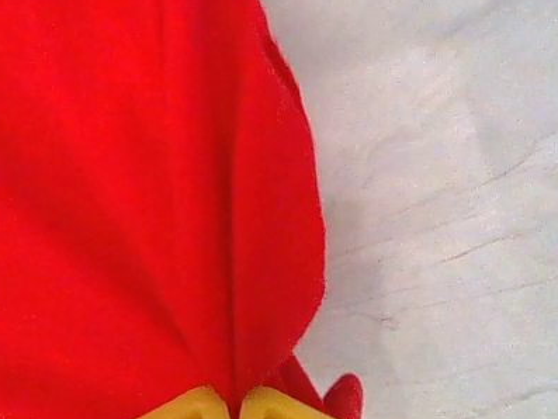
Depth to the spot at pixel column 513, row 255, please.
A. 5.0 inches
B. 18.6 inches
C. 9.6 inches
C
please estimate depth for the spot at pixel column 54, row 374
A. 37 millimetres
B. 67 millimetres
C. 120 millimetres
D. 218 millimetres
D
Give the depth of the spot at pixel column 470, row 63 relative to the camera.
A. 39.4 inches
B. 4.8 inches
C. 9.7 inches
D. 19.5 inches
C
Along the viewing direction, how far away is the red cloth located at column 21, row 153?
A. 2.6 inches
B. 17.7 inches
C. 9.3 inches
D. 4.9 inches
C
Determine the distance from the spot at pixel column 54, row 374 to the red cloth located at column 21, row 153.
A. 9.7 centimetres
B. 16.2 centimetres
A
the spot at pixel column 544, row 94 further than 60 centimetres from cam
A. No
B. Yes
A
